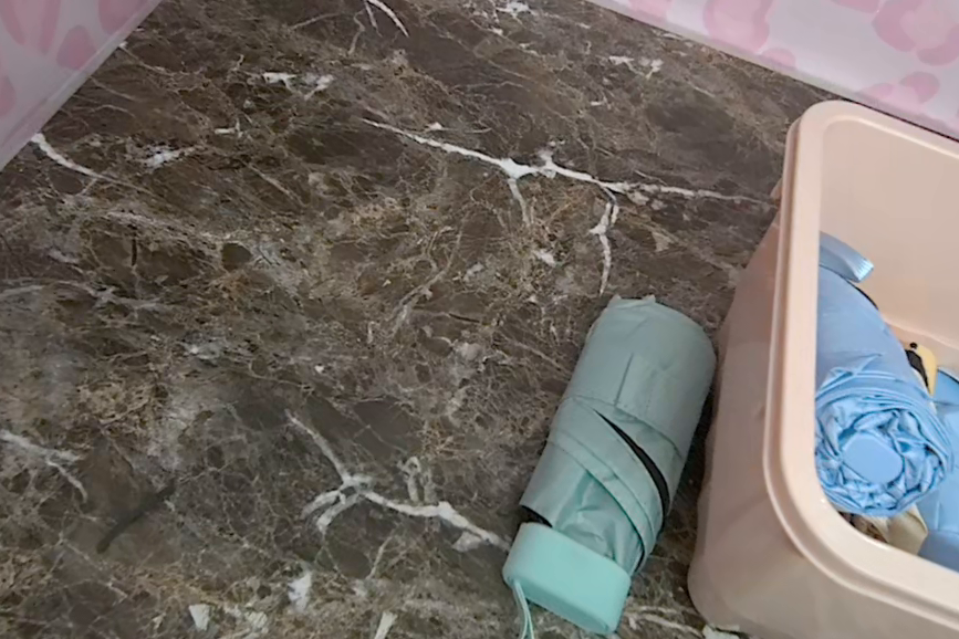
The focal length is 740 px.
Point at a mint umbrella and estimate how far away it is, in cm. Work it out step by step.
Position in the image: (612, 448)
Opposite edges: (522, 524), (636, 570)
Span in the image = sqrt((636 - 522)**2 + (570 - 524)**2) = 123 px
Physical span ~ 5.4 cm
Depth = focal length * physical span / span in the image = 740 * 5.4 / 123 = 32.5 cm
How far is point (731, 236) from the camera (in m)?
0.493
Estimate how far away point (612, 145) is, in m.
0.515
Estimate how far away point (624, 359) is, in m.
0.373
